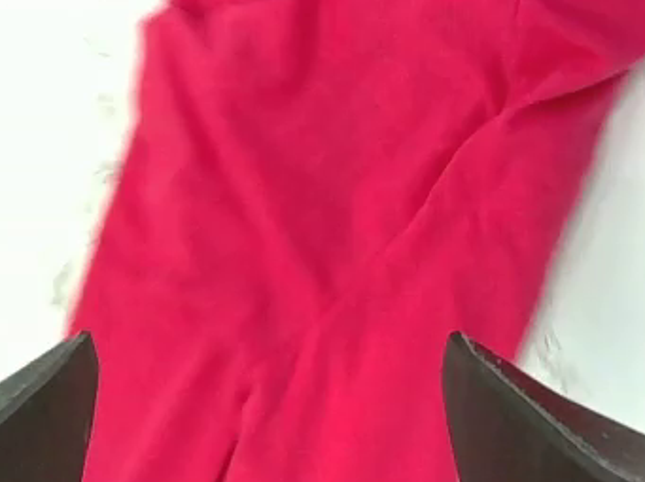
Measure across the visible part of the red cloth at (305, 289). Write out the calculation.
Real span ≈ 20.0 cm
Edges: (101, 240), (518, 342)
Apparent span = √((518 - 101)² + (342 - 240)²) = 429 px
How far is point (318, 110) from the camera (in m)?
0.32
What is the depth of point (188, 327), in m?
0.34
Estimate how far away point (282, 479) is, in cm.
31.5
